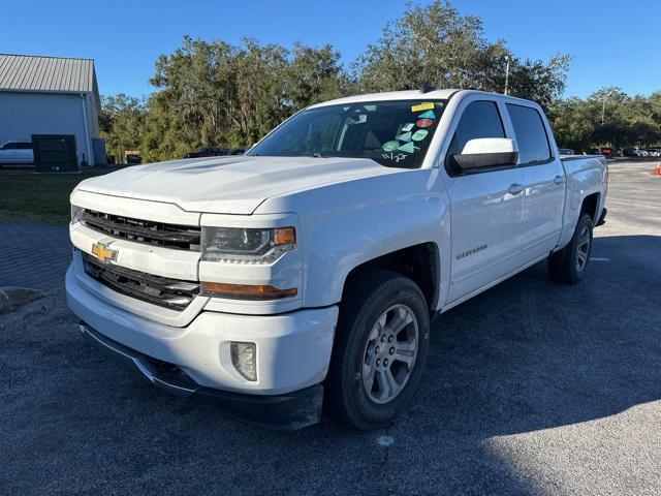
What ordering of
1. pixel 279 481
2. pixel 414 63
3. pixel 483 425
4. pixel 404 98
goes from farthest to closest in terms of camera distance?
pixel 414 63 > pixel 404 98 > pixel 483 425 > pixel 279 481

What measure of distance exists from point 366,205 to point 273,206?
57cm

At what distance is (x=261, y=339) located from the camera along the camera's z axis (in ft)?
7.26

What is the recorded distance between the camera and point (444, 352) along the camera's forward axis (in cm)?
398

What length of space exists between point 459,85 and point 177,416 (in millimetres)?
33511

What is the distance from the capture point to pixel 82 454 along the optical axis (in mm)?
2686

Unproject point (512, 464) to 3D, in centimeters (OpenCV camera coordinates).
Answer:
(92, 109, 260)

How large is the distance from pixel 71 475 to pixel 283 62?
40343 mm

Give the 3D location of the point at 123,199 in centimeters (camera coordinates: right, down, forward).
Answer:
(-106, -25, 265)

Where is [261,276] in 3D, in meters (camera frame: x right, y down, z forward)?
(-0.29, 0.12, 2.20)

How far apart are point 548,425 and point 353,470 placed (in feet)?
3.99

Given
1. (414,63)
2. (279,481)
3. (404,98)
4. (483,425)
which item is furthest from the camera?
(414,63)

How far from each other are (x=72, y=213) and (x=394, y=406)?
2323 millimetres

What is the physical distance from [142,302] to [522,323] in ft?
11.0

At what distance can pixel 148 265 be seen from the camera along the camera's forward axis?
2459mm

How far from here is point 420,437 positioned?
2.85 metres

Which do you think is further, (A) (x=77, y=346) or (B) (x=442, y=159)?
(A) (x=77, y=346)

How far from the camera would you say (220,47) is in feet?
134

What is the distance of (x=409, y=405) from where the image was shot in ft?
10.5

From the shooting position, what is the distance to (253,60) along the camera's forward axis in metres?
40.2

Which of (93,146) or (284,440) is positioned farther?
(93,146)

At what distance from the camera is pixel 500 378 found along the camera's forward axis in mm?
3541

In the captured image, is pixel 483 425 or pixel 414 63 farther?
pixel 414 63
